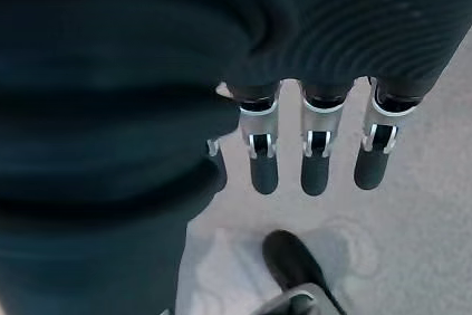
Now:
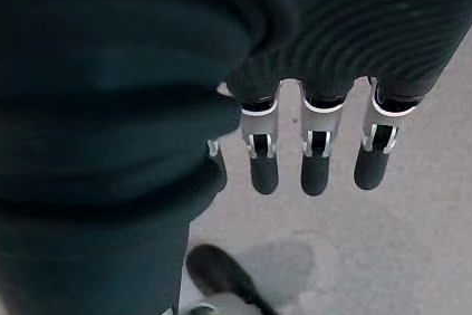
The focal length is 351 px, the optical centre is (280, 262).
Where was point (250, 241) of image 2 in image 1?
[324, 234]
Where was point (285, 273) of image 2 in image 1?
[355, 269]
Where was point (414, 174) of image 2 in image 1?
out of view
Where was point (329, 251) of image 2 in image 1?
[405, 252]
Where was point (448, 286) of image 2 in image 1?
out of view
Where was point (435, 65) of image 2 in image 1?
on the gripper
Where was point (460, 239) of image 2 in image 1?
out of view
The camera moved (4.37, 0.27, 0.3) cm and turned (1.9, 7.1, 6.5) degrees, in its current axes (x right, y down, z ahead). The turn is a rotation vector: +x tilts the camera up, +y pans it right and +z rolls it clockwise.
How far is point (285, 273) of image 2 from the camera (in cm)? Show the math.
Same point in image 1: (355, 269)
Lens distortion: small
Without the rotation = (355, 269) rotated by (-1.9, -7.1, -6.5) degrees = (312, 274)
Disparity in x = 312 − 285 = 27 px
Pixels from centre = 312 − 280 = 32 px
Depth = (focal length × move right − pixels from centre × move ahead) ÷ disparity = (351 × 4.37 − 32 × 0.3) ÷ 27 = (1533.87 − 9.6) ÷ 27 = 1524.27 ÷ 27 = 56.5 cm
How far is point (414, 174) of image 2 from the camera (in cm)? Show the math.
Same point in image 1: out of view, so can't triangulate
Depth ≈ 56.2 cm
